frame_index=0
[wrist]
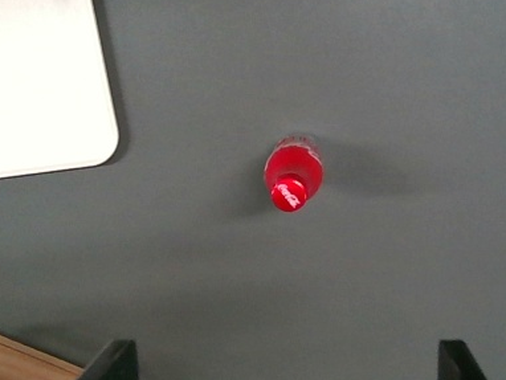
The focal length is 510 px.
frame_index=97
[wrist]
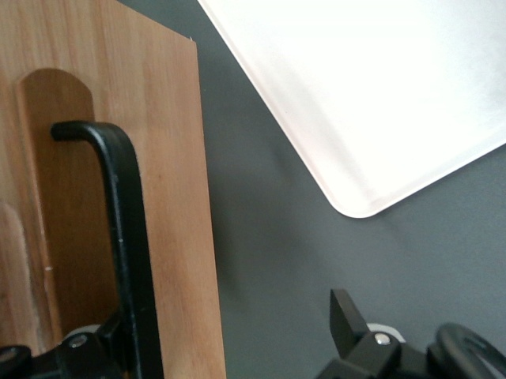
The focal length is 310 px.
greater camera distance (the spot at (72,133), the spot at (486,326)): The spot at (486,326).
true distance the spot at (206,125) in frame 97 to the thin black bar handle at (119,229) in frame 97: 318 millimetres.
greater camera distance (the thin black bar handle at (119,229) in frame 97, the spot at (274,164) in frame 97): The spot at (274,164) in frame 97.
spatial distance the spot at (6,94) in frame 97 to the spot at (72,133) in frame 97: 26 millimetres.
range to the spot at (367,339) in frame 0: 607 millimetres.
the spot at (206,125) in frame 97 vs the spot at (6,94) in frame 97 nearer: The spot at (6,94) in frame 97.
